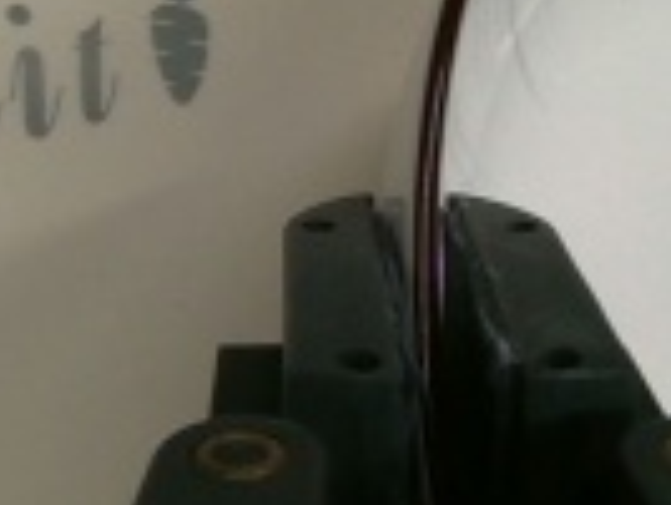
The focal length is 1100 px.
range delta point (602, 169) minus point (123, 98) = 2.7 cm
camera-nearest of point (209, 361) and point (375, 159) = Point (209, 361)
distance from camera to point (163, 239) = 14.1 cm
point (517, 330) depth value = 8.7 cm
point (239, 310) camera depth = 14.3 cm
